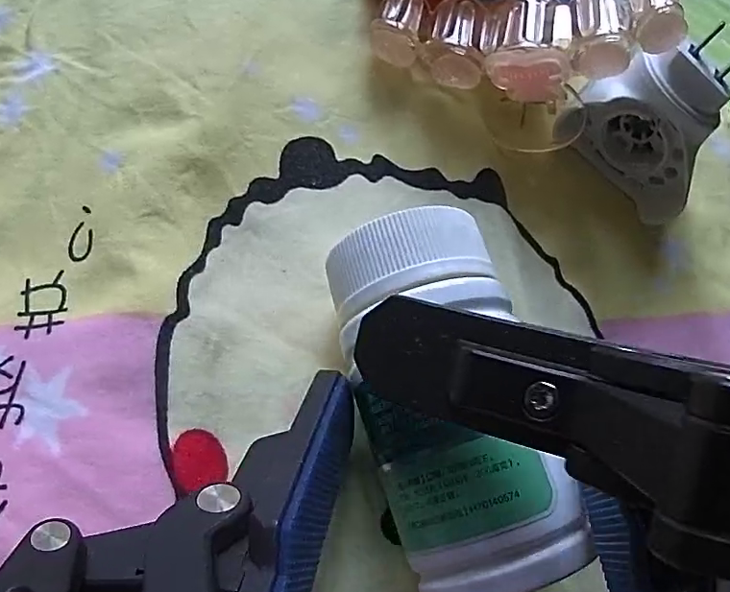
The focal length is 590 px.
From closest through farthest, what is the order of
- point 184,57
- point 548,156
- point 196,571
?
1. point 196,571
2. point 184,57
3. point 548,156

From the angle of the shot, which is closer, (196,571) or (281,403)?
(196,571)

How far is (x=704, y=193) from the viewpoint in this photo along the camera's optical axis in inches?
8.66

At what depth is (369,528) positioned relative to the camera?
0.408ft

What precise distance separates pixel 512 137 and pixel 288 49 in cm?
7.9

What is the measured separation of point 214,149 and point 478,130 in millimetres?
86

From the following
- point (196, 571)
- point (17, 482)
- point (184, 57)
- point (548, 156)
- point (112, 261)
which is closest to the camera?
point (196, 571)

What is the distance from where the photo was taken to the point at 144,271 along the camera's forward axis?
128 mm

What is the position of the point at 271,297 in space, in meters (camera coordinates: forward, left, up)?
(0.140, 0.022, -0.001)

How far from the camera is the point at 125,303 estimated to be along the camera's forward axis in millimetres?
123

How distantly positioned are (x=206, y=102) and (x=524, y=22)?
99 millimetres

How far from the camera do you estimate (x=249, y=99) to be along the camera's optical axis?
0.157 metres

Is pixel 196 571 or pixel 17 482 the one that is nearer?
pixel 196 571

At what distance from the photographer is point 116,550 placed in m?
0.079

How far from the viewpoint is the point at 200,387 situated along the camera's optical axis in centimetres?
12.2

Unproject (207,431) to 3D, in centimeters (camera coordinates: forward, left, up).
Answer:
(11.8, 3.3, -2.8)

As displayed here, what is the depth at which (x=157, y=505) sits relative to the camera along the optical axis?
10.6 cm

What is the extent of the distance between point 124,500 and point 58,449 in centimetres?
1.7

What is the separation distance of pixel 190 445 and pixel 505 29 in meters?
0.146

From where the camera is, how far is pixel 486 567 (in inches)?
3.88

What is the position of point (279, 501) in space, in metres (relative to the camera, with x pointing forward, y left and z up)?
(0.084, 0.013, -0.030)

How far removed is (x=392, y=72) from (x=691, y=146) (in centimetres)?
10.3

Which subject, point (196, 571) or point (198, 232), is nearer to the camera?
point (196, 571)
